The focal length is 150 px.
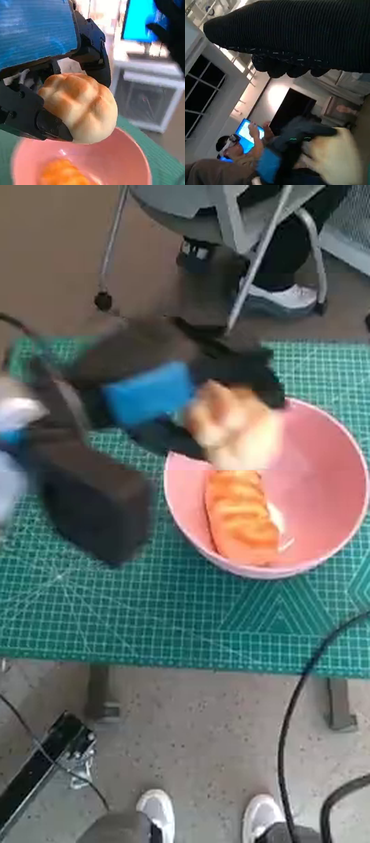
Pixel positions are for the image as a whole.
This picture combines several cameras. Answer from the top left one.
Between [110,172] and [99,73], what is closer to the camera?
[99,73]

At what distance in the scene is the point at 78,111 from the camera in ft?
0.401

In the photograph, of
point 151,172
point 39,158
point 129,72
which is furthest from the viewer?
point 129,72

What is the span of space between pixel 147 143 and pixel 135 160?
0.579 ft

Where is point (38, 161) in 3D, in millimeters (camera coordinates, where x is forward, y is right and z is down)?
(233, -86, 110)

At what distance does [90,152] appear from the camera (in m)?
0.302

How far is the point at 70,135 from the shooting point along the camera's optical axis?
0.122 m

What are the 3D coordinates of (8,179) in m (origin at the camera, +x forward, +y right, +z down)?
(0.265, -0.156, 0.161)

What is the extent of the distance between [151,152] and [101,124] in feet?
1.070

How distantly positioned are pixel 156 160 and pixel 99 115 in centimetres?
32.1

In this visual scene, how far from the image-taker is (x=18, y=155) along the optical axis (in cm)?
19.4

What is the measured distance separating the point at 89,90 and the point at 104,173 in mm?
219

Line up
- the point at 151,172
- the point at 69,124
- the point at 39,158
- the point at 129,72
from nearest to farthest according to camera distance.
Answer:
the point at 69,124
the point at 39,158
the point at 151,172
the point at 129,72

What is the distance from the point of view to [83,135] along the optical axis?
12.0 cm

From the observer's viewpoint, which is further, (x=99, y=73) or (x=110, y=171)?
(x=110, y=171)

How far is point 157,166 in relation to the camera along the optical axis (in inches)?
14.00

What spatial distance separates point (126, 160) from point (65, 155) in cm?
11.3

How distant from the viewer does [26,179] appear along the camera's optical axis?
0.187 metres

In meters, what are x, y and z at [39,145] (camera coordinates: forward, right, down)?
(0.244, -0.088, 0.088)

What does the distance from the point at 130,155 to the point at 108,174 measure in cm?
5.6

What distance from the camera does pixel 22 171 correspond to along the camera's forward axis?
18.9 cm

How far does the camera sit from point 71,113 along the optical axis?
0.119 m

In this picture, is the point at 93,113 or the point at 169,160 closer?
the point at 93,113
